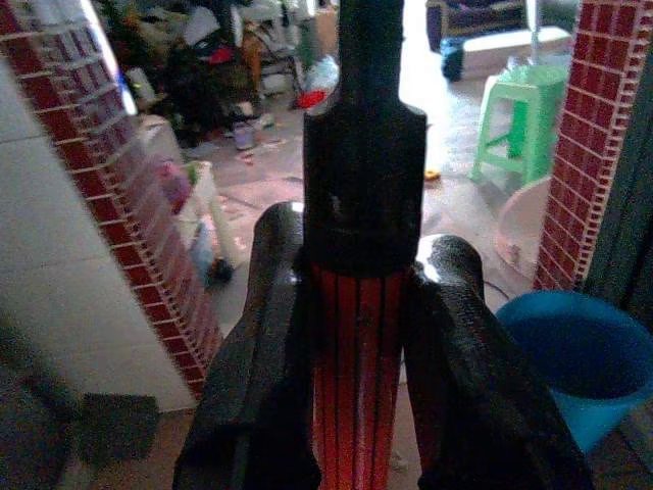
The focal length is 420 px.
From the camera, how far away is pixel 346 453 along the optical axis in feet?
0.336

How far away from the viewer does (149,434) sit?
3.217 ft

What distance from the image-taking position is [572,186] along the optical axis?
848mm

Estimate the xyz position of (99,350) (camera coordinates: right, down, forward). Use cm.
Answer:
(-51.0, 23.5, 91.3)

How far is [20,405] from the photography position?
0.836 m

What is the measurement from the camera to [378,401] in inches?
3.76

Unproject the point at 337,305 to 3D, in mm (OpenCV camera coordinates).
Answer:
(1, 12, 82)

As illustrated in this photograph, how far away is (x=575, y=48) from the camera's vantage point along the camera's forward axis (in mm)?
771

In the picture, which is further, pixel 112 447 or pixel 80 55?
pixel 112 447

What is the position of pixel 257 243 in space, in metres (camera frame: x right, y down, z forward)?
(-0.017, 0.000, 0.099)

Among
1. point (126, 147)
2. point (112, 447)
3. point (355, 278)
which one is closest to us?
point (355, 278)

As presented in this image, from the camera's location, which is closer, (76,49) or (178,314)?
(76,49)

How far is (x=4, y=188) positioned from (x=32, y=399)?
458mm

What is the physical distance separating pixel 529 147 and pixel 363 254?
1.571 metres

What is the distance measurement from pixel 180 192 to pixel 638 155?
3.197 ft

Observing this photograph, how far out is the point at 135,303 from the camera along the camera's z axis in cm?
83.4

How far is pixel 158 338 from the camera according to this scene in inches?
34.28

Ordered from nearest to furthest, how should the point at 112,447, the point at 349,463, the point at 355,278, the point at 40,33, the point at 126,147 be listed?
the point at 355,278 < the point at 349,463 < the point at 40,33 < the point at 126,147 < the point at 112,447

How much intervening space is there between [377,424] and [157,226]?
0.800 metres

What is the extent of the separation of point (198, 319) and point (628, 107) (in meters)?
0.915

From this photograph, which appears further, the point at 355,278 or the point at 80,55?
the point at 80,55

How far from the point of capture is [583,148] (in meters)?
0.793

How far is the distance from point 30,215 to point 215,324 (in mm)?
479
